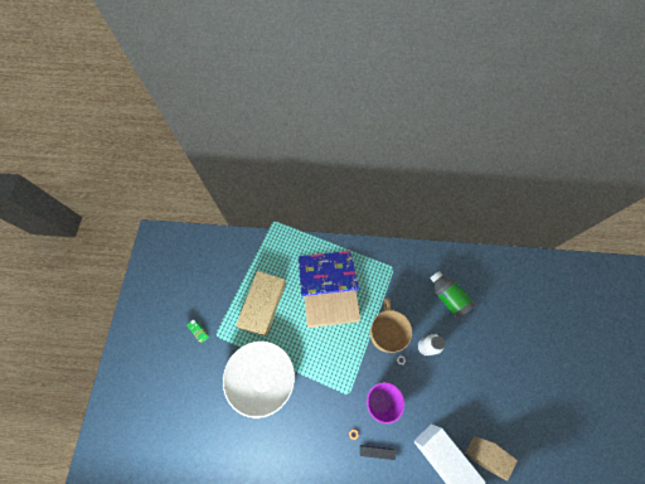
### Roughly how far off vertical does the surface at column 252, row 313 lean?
90°

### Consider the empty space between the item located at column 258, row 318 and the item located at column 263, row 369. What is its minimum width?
1.9 centimetres

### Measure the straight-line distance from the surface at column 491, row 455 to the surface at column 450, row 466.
8.7 centimetres

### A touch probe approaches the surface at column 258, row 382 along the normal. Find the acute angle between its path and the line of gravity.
1°

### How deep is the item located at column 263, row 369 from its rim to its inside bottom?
5.9 centimetres

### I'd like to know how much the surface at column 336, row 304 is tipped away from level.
0°

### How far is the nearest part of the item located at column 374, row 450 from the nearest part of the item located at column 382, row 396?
6.4 centimetres

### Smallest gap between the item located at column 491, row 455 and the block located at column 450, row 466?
1.9 centimetres

